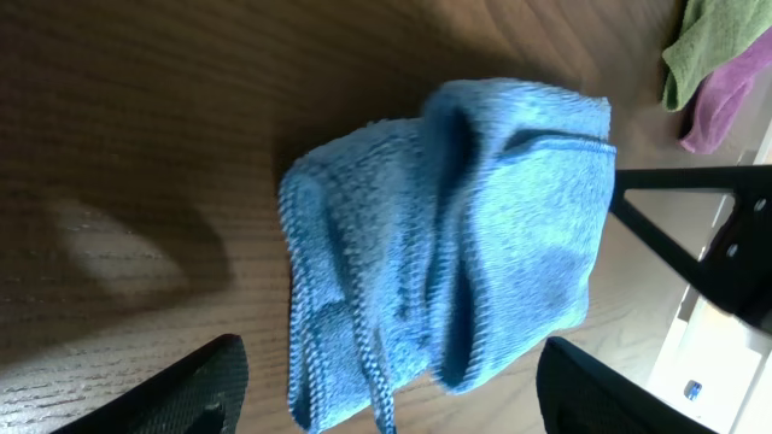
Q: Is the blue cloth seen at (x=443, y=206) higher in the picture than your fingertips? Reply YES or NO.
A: YES
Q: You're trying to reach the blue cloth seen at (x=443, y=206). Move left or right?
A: Right
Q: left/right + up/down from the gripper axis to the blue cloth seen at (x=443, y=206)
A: Right: 1.8 cm and up: 2.1 cm
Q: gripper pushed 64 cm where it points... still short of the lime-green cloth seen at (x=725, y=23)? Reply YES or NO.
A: NO
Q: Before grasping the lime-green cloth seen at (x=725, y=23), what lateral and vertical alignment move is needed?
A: Right: 26.6 cm and up: 7.5 cm
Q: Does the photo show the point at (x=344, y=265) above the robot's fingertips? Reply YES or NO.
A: YES
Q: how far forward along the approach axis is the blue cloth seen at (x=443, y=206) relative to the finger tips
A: 4.1 cm
